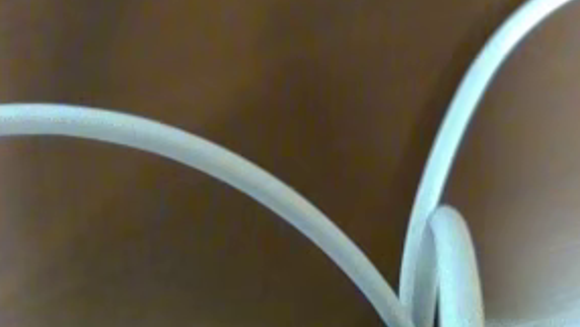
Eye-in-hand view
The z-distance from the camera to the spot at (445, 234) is 9 cm.
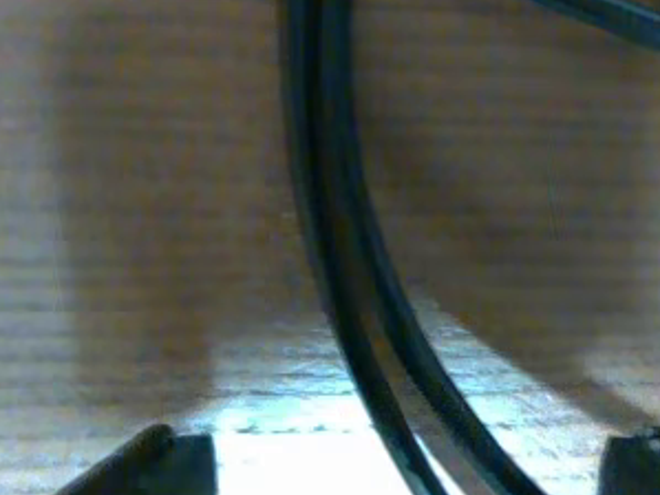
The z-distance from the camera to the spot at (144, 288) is 11 cm.
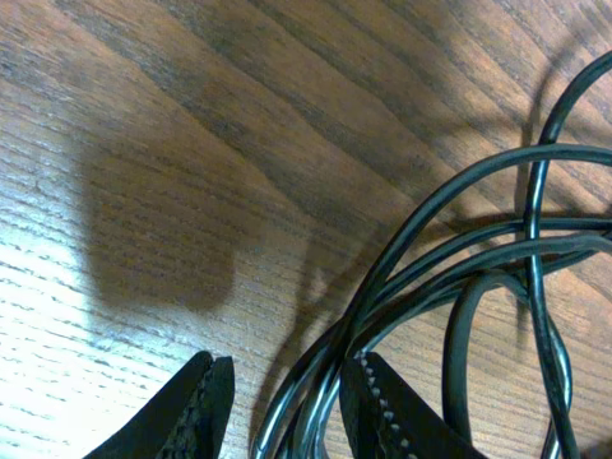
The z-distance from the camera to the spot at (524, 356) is 15 cm.
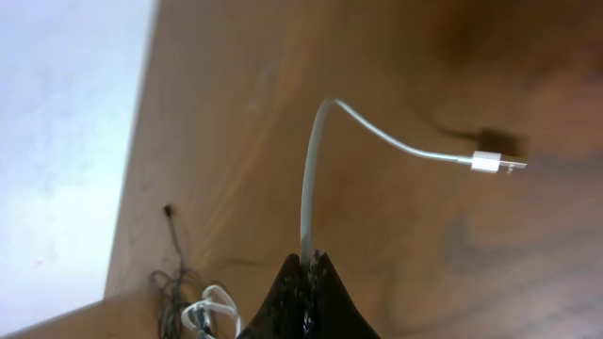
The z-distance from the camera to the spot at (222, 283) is 45 cm.
